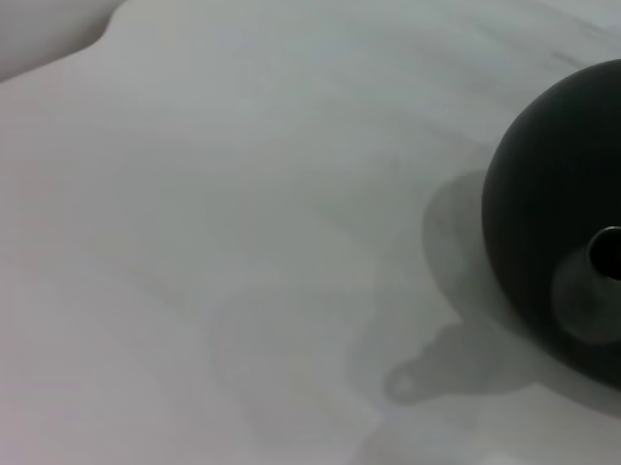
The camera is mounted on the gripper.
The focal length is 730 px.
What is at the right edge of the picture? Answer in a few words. a dark, rounded object with a small opening
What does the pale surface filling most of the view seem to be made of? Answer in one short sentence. It seems to be made of marble or a marble-look material.
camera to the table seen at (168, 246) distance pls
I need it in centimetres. 27.7cm
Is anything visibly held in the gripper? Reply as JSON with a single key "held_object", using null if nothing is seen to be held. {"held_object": null}
